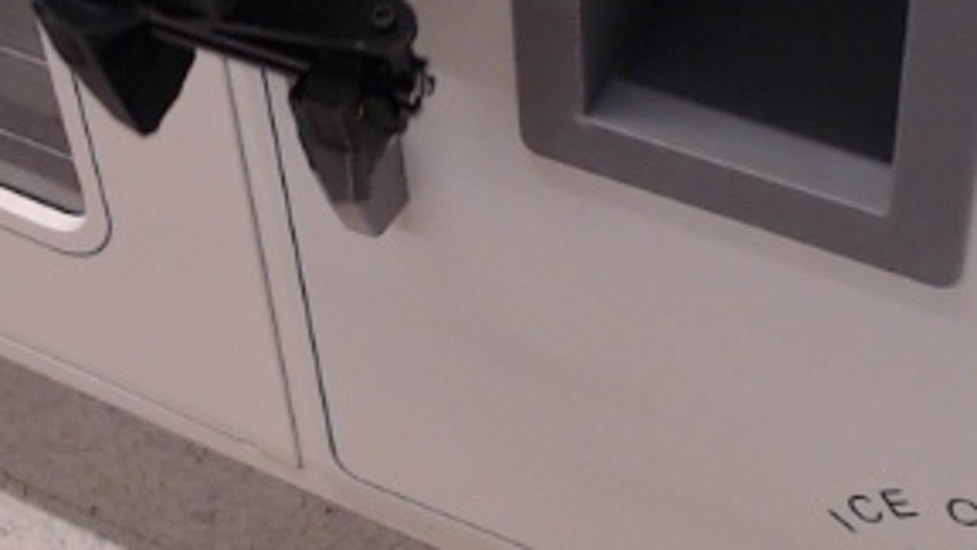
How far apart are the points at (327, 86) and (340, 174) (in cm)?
3.2
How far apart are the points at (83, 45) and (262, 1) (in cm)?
5.5
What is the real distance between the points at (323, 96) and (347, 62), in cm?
0.9
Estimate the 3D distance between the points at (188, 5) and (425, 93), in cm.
5.4
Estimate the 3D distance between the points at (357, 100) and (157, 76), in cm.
7.6
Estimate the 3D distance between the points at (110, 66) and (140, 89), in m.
0.02
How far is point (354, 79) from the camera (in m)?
0.44
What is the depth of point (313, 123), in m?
0.45
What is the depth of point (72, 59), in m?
0.47
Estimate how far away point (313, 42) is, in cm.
42.6
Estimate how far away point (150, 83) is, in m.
0.49
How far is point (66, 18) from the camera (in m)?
0.46
